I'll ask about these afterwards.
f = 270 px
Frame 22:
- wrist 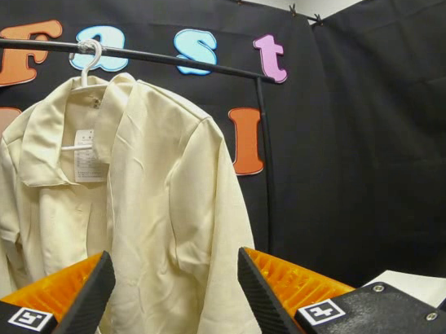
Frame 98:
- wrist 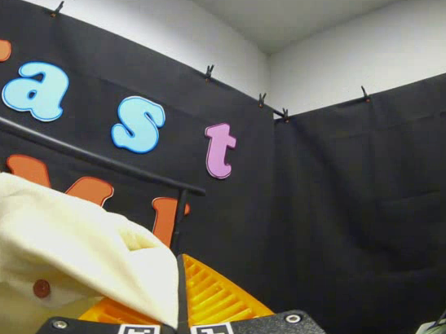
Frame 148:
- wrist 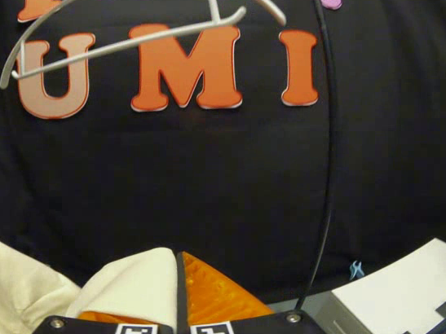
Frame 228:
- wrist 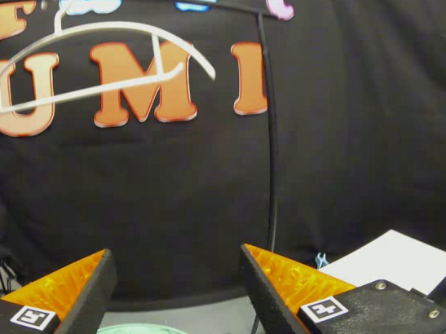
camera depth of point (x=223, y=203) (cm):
111
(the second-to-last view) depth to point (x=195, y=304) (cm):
10
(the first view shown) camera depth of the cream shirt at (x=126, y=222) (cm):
31
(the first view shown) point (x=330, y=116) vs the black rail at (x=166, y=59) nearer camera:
black rail at (x=166, y=59)
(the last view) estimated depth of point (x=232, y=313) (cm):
117
